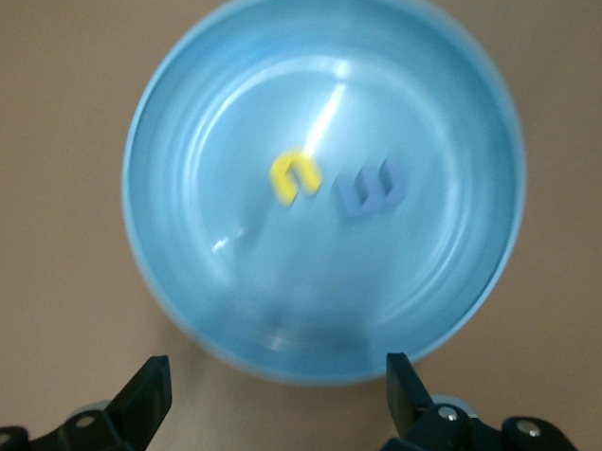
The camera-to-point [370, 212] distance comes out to 198 mm.
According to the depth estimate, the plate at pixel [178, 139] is 194 mm from the camera.
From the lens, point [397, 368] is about 134 mm away.
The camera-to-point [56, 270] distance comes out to 216 mm.
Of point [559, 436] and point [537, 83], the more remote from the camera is point [537, 83].
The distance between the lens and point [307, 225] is 203 mm.
